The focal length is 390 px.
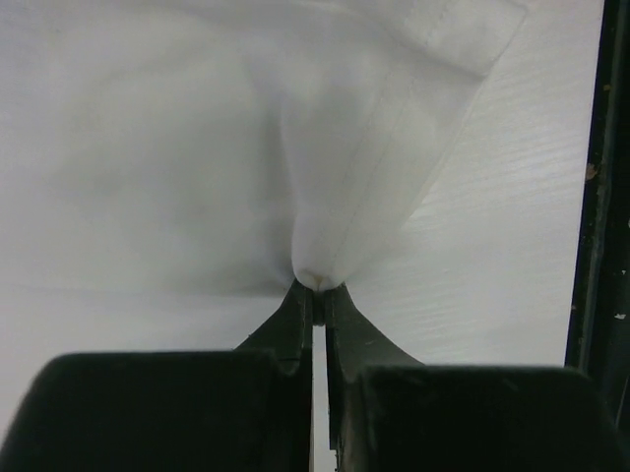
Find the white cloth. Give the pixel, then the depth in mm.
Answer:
(345, 167), 124 mm

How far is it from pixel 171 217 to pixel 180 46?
0.06m

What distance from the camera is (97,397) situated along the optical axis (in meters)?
0.03

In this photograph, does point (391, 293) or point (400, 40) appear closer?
point (400, 40)

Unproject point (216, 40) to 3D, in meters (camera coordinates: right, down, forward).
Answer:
(-0.028, -0.053, 0.104)

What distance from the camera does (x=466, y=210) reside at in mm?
131

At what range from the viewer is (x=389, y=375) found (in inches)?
1.29

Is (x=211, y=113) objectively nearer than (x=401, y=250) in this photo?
Yes

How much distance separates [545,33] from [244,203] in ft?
0.33

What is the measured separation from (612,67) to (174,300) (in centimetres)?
16.5

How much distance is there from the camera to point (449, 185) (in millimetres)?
126

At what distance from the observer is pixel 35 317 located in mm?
161

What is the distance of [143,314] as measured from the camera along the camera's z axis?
0.16 m

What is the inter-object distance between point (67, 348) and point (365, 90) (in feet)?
0.56

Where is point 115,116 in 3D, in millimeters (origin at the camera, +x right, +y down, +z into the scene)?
(-62, -36, 115)

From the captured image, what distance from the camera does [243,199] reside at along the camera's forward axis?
0.427 ft

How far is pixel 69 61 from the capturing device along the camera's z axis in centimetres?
10.7

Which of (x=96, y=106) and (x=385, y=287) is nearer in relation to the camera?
(x=96, y=106)
